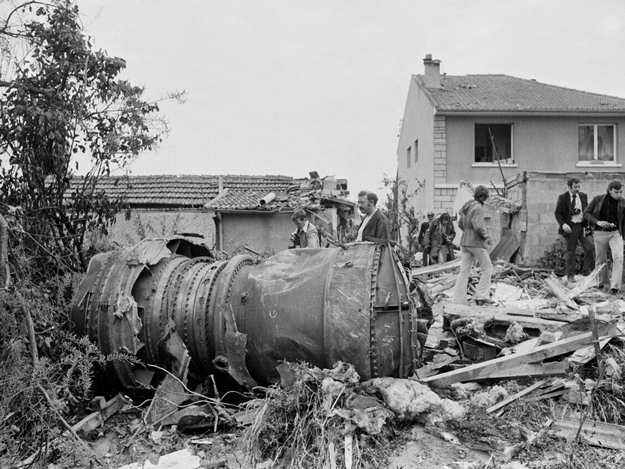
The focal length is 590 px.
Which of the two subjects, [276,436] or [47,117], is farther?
[47,117]

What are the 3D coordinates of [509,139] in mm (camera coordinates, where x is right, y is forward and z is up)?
(7249, 21337, 3481)

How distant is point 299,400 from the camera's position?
398 cm

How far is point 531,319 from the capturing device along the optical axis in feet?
22.4

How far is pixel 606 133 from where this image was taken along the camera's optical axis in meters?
21.0

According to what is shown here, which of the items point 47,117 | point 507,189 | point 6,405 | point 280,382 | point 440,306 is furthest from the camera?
point 507,189

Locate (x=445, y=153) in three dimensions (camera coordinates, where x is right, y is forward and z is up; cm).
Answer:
(478, 2086, 290)

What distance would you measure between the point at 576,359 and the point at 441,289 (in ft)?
19.5

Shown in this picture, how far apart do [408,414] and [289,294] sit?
127 cm

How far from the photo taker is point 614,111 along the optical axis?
66.1ft

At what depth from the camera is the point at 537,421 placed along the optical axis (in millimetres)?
4106

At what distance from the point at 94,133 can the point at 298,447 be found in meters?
4.01

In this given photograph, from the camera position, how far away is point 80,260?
6.14 metres

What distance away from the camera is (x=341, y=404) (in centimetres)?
393

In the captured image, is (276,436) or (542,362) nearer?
(276,436)

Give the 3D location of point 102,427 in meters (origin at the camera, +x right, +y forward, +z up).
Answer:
(-1.66, 4.68, -1.53)

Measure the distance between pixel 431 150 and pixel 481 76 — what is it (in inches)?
252

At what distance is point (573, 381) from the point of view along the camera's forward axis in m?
4.58

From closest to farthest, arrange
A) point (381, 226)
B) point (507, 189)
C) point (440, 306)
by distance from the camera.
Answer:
point (381, 226)
point (440, 306)
point (507, 189)

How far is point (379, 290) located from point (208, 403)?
1.65 meters

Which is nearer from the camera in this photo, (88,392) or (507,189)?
(88,392)

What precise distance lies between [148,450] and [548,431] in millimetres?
2796

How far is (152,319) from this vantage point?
4902 mm
